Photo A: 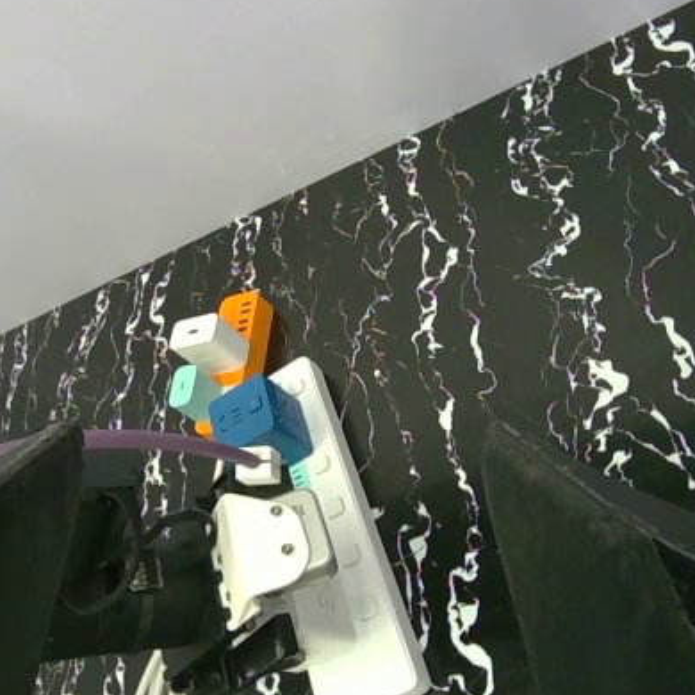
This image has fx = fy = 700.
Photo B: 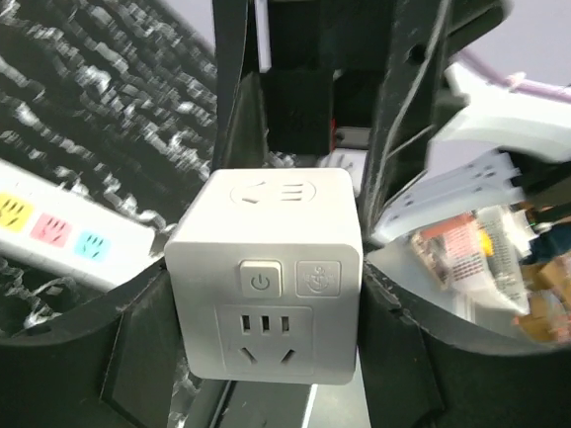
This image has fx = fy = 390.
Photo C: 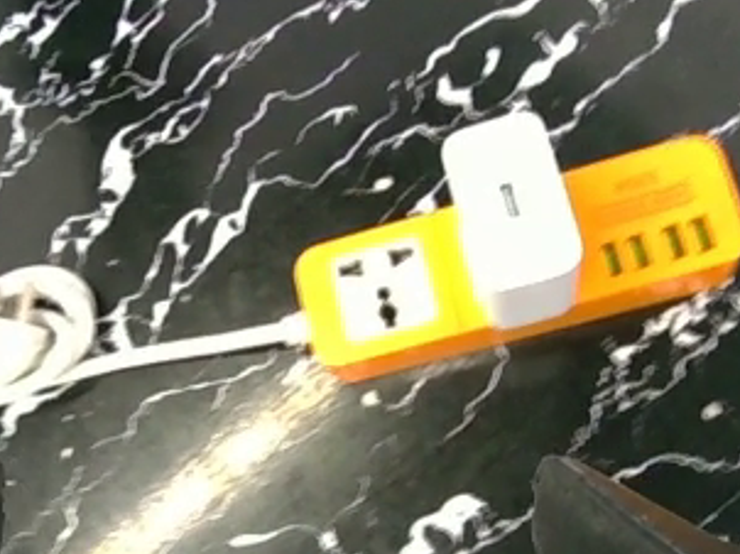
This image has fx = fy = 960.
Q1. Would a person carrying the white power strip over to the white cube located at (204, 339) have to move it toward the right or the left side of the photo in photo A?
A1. left

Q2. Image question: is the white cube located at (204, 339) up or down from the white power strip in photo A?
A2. up

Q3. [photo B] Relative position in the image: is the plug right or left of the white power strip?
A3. right

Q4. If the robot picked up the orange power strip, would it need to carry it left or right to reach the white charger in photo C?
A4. right

